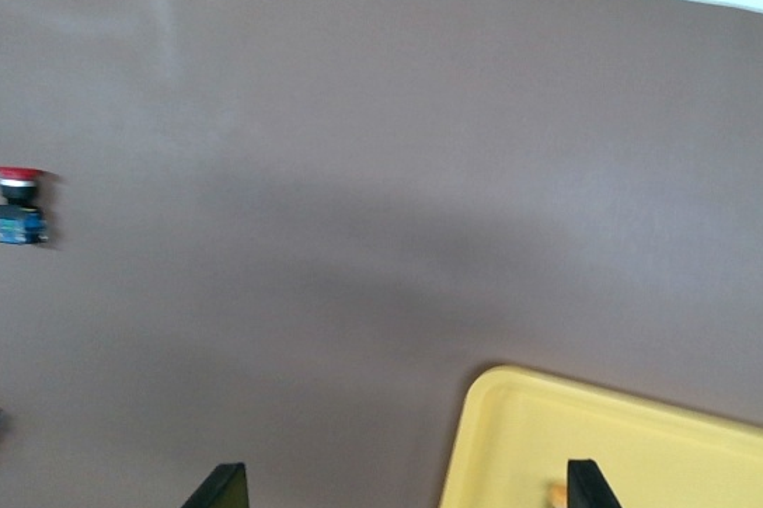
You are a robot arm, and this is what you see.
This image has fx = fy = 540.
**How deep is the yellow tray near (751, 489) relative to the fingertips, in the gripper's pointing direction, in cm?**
Along the gripper's pointing direction, the yellow tray near (751, 489) lies ahead of the fingertips by 29.2 centimeters.

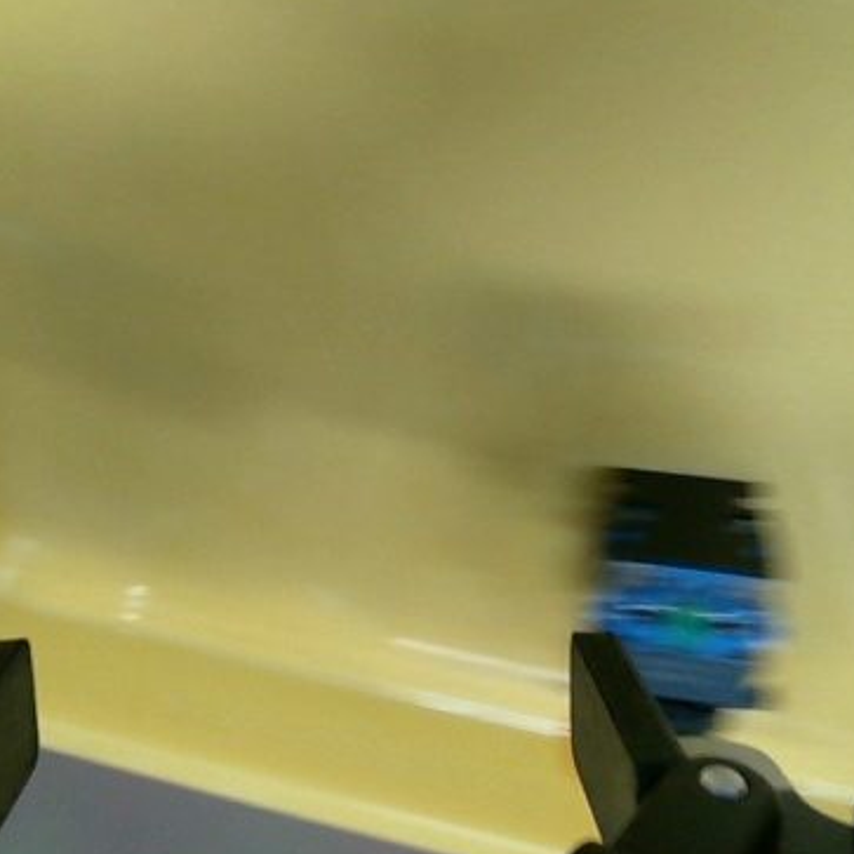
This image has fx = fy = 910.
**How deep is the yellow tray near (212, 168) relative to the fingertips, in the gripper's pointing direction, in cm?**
Along the gripper's pointing direction, the yellow tray near (212, 168) lies ahead of the fingertips by 3.5 centimeters.

